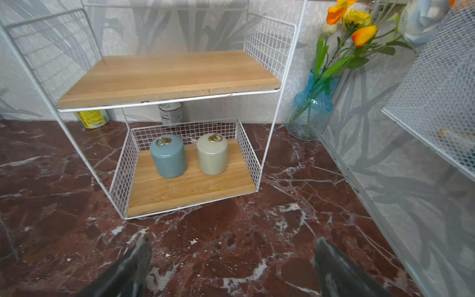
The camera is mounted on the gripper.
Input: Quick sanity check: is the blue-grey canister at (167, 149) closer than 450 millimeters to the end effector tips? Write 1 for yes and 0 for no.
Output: 1
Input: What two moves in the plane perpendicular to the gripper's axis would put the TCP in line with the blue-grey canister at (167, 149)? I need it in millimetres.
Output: left by 147; down by 77
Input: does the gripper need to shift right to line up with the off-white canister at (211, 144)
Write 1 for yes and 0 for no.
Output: 0
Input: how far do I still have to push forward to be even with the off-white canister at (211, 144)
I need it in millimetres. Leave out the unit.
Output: 288
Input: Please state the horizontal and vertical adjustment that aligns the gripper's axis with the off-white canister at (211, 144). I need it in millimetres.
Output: left by 50; down by 75
